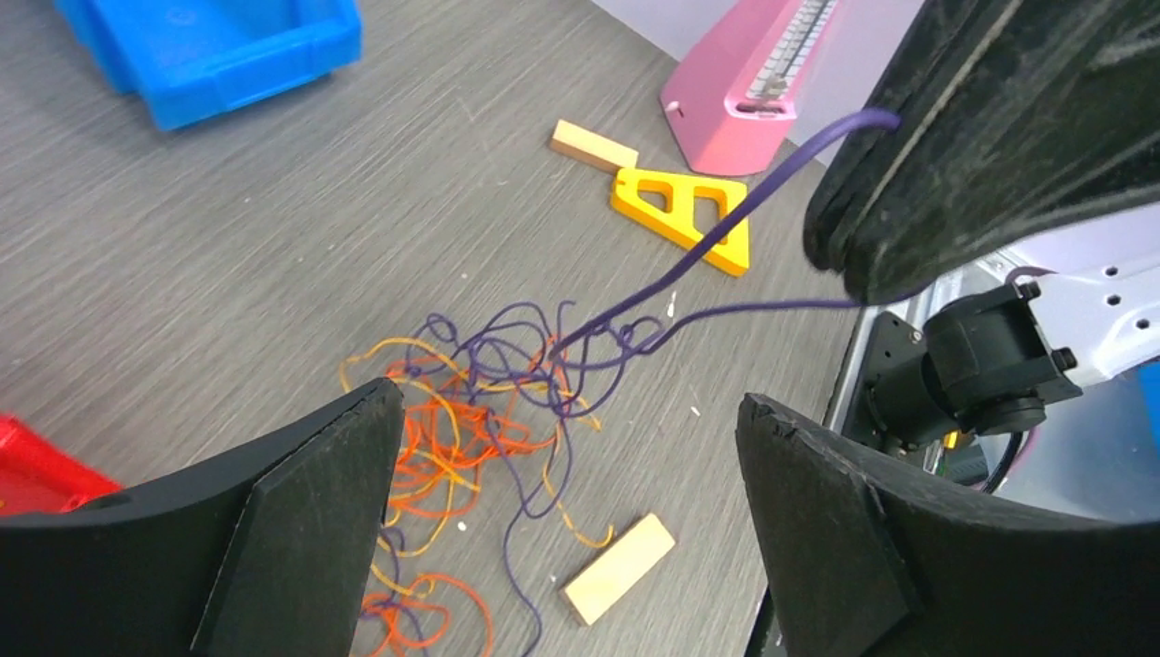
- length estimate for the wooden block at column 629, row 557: 7.5 cm
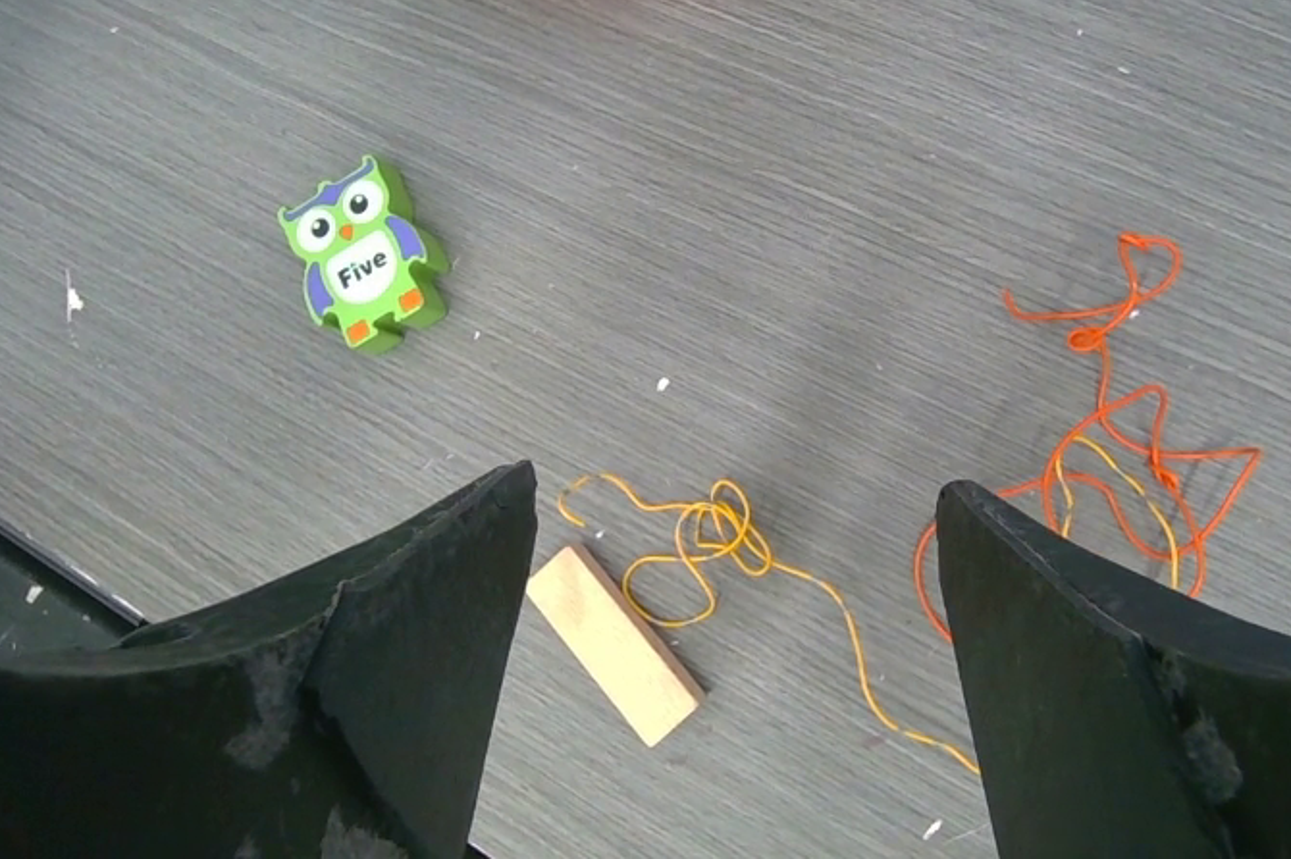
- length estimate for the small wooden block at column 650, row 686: 7.4 cm
